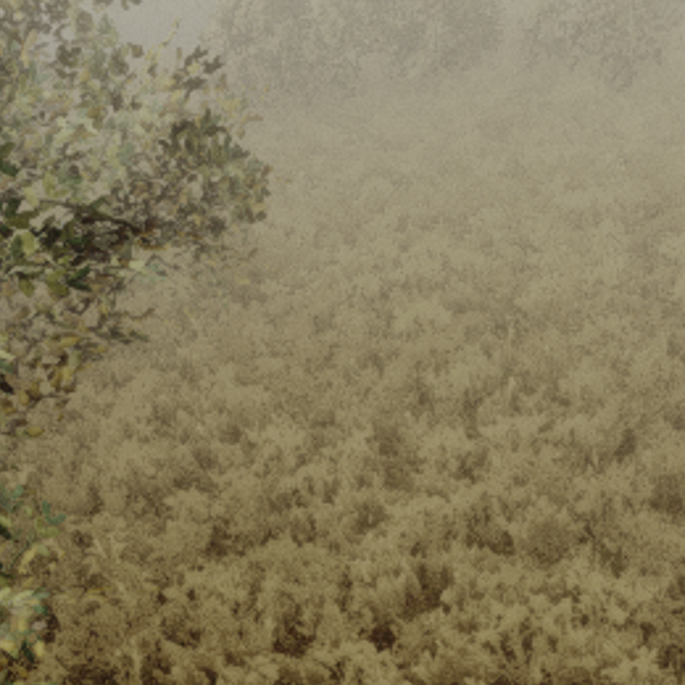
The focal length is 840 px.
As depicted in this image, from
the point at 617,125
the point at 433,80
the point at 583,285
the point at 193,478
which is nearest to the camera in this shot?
the point at 193,478

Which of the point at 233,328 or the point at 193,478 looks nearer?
the point at 193,478

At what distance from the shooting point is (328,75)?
20.2 meters

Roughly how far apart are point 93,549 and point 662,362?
18.1 feet

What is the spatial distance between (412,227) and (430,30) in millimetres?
6850

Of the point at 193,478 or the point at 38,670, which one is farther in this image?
the point at 193,478

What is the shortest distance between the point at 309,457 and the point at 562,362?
8.34 ft

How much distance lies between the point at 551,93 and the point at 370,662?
12578mm

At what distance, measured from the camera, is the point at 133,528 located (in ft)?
23.9

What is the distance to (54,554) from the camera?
6890mm

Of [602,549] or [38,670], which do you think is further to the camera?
[602,549]

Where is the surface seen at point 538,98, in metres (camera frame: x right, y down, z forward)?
(3.32, -4.18, 16.52)

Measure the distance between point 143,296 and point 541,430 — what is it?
5.99 metres

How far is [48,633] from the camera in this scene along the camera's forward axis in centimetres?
663

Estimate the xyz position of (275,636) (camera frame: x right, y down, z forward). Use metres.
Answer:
(-0.53, 2.29, 6.29)

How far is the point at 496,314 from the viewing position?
9.96 m

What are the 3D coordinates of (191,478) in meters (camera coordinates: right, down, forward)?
(-1.57, 1.40, 8.35)

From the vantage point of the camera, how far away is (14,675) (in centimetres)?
625

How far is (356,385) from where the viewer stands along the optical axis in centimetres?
879

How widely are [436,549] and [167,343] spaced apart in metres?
5.00

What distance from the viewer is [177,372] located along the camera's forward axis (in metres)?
9.80

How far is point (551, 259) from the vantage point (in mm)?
10356

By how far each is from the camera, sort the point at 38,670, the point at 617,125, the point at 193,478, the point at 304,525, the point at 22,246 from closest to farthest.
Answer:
the point at 22,246
the point at 38,670
the point at 304,525
the point at 193,478
the point at 617,125
